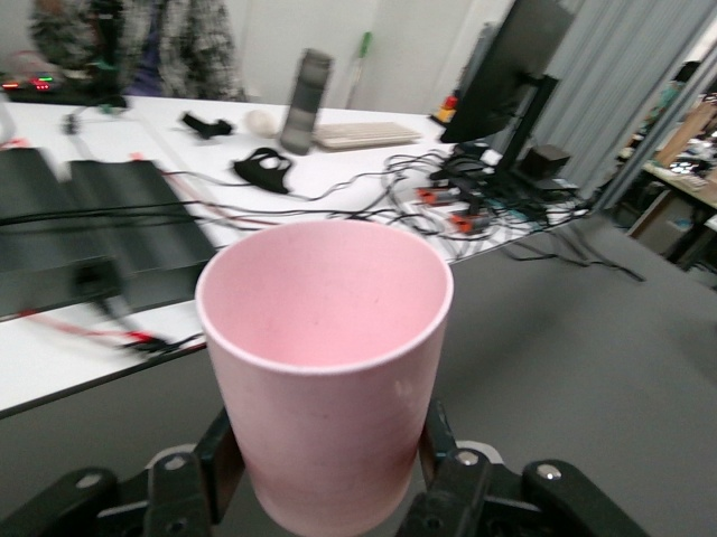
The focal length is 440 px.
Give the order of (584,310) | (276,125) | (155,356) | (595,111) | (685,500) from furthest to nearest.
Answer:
(595,111) → (276,125) → (584,310) → (685,500) → (155,356)

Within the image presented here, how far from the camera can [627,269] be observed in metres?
1.107

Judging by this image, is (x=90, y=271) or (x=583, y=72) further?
(x=583, y=72)

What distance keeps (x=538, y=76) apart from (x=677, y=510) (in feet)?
3.204

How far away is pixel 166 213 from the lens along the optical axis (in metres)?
0.552

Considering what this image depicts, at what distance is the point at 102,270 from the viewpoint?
46.8 cm

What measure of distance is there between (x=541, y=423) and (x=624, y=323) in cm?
43.5

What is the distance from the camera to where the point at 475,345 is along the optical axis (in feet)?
2.148

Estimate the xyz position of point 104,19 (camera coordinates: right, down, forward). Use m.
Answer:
(-0.464, -0.459, 0.776)

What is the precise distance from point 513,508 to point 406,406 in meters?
0.035

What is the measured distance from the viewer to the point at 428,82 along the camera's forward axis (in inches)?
91.65

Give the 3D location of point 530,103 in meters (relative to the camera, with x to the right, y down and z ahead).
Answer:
(0.399, -0.404, 1.023)

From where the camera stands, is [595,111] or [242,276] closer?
[242,276]

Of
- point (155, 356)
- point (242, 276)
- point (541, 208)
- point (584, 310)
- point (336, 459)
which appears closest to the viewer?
point (336, 459)

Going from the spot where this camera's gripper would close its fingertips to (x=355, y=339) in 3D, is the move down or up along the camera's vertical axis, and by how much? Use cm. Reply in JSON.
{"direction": "up", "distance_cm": 3.8}

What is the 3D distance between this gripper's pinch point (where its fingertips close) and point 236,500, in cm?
26.6

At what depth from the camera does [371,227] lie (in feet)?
0.456

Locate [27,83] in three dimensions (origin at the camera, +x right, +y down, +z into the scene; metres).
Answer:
(-0.601, -0.342, 0.774)

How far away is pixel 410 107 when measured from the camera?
243.9cm

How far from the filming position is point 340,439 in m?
0.100

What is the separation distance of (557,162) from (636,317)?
0.602m

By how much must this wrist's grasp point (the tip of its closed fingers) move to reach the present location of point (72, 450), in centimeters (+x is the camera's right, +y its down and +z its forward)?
(-23.2, 8.6, 19.5)

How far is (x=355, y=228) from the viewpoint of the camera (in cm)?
14.1

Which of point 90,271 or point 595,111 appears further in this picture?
point 595,111

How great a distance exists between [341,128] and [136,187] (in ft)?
2.256

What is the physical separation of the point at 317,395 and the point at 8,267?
461 millimetres

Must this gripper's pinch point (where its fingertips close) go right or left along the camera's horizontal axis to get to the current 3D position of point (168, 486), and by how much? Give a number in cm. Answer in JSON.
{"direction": "left", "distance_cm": 3.6}
